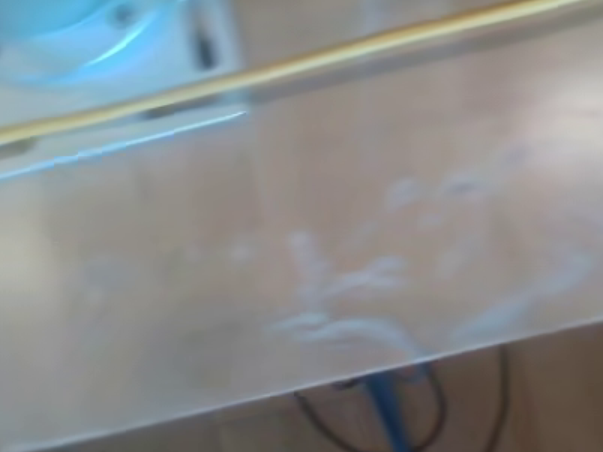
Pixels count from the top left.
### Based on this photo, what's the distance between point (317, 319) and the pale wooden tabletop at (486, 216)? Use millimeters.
Just about 79 millimetres.

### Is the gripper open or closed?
It can't be told, because no gripper fingers are clearly visible.

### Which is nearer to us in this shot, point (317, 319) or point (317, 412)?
I'd say point (317, 319).

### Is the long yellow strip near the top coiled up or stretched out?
Stretched out

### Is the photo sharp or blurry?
Blurry

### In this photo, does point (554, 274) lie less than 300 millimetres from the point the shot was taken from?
Nope

